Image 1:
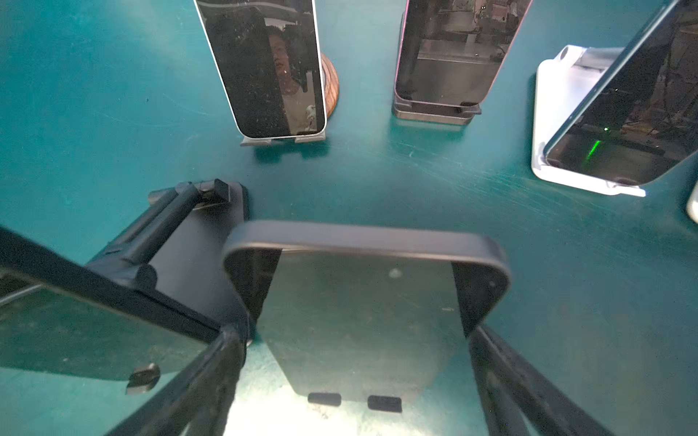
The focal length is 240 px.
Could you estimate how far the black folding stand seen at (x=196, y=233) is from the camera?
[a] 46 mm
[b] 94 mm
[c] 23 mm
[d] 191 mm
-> [d] 191 mm
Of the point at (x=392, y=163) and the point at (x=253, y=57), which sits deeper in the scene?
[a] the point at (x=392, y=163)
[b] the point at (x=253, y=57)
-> [a] the point at (x=392, y=163)
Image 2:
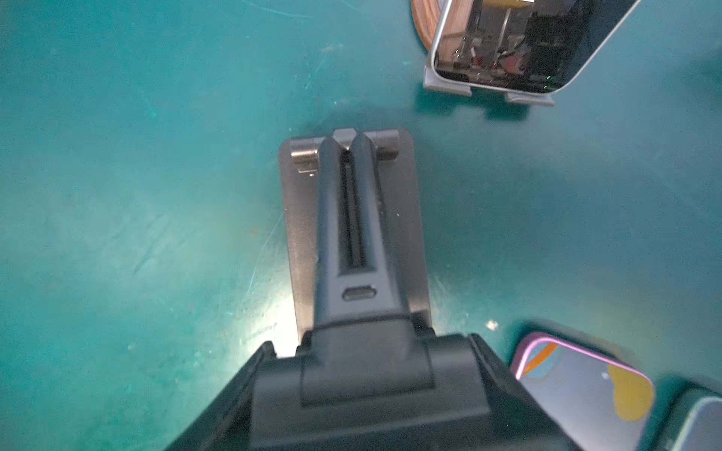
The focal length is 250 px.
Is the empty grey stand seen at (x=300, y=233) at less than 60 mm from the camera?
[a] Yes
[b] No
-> [b] No
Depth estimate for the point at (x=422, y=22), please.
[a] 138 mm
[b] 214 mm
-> [a] 138 mm
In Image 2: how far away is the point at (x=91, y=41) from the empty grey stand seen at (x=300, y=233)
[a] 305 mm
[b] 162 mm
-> [b] 162 mm
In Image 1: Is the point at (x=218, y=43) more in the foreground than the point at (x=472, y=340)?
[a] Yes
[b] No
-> [b] No
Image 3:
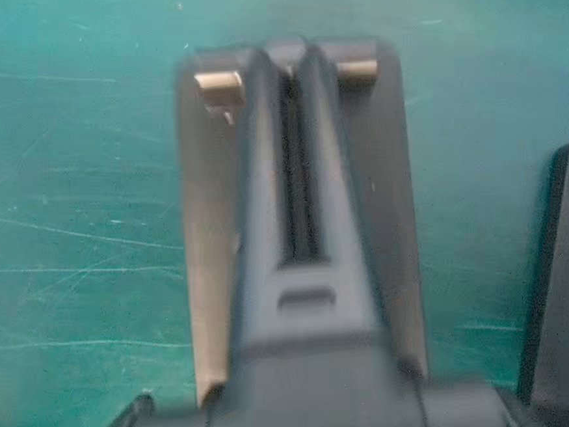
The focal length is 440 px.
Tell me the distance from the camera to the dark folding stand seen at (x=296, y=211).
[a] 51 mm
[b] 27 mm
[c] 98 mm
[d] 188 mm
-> [c] 98 mm
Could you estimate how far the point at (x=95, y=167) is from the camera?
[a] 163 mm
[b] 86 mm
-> [a] 163 mm
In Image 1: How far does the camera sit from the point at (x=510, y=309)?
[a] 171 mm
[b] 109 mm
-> [a] 171 mm
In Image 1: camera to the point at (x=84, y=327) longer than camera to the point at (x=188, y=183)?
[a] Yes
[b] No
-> [b] No
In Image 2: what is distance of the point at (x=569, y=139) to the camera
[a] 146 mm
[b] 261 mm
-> [a] 146 mm
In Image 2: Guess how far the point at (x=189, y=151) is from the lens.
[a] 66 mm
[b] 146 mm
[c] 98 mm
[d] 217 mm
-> [b] 146 mm
